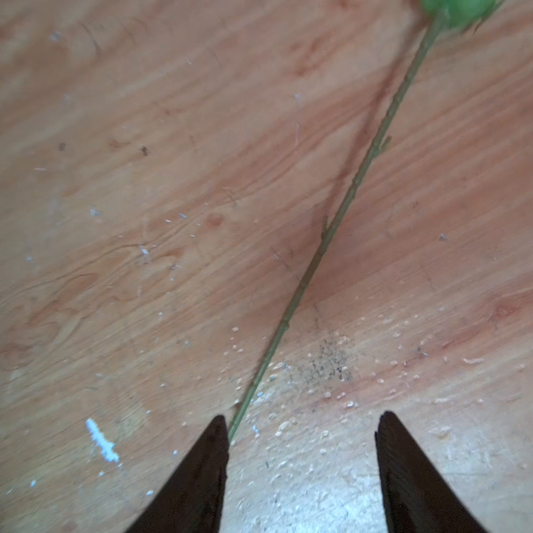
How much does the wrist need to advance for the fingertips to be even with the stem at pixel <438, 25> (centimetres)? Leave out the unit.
14

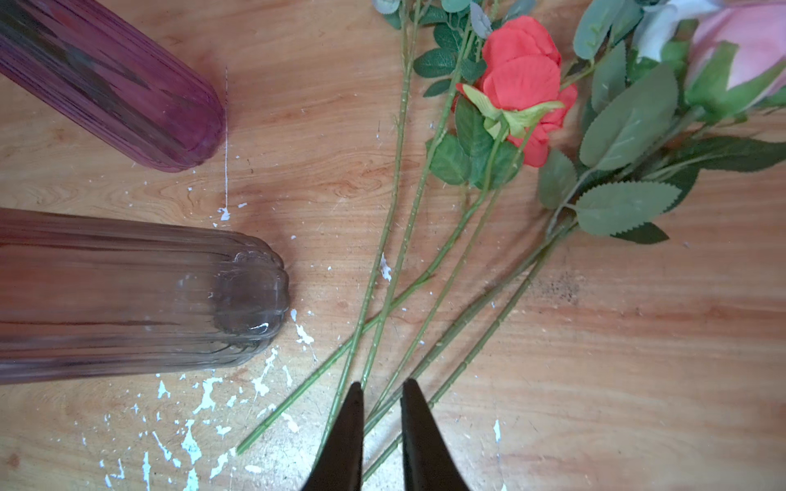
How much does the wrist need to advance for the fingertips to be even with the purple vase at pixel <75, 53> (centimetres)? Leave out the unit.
16

